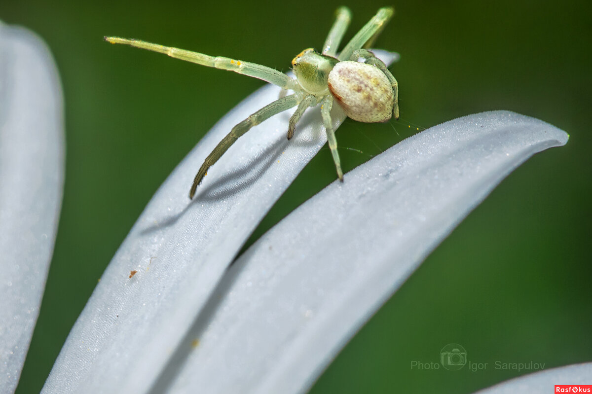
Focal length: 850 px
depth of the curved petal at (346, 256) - 0.04 meters.
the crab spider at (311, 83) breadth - 0.01 meters.
